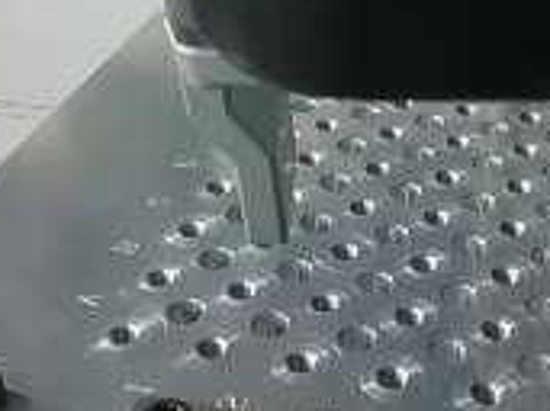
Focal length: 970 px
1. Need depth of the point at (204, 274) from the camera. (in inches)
Approx. 9.4in.
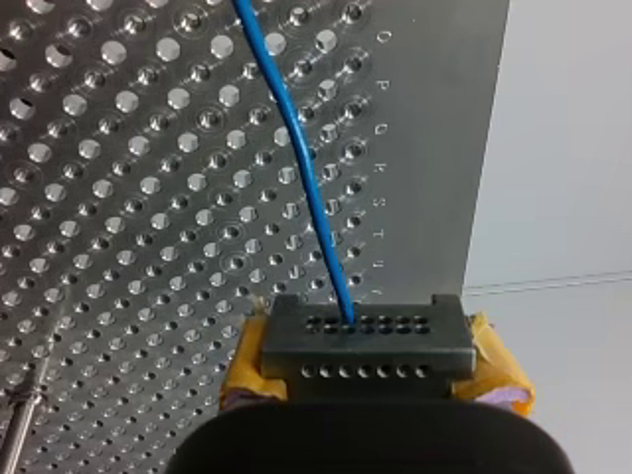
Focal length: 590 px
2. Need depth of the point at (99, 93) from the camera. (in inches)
Approx. 9.5in.
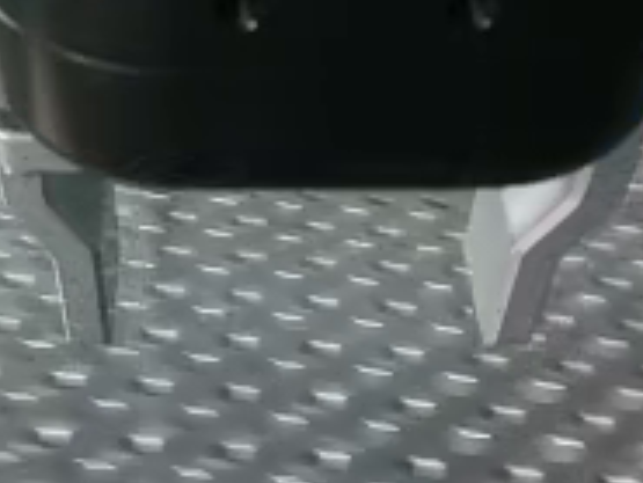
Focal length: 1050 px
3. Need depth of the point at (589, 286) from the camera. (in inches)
Approx. 11.6in.
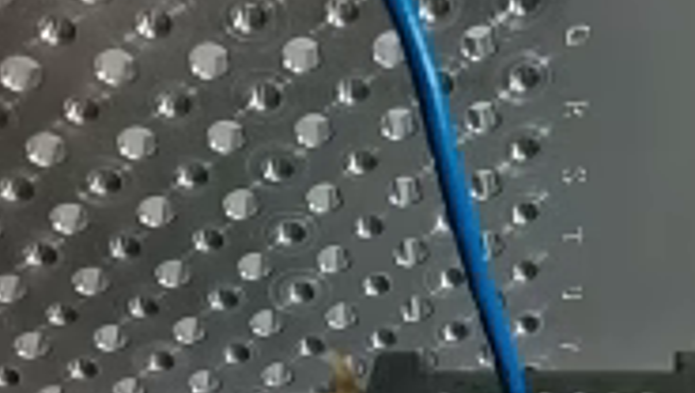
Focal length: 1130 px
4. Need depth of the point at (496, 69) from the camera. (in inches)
Approx. 10.3in.
